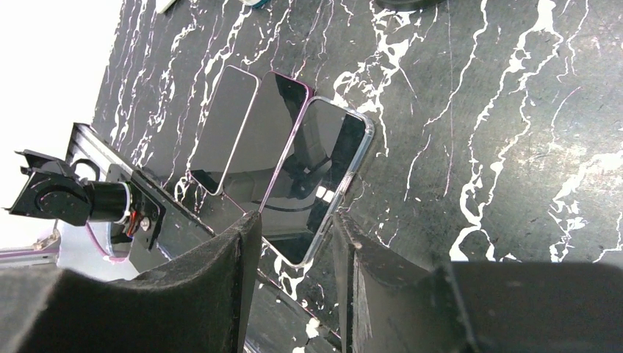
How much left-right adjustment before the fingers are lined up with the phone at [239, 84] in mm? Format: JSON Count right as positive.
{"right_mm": -72}

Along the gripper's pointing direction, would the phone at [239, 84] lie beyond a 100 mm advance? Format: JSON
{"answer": true}

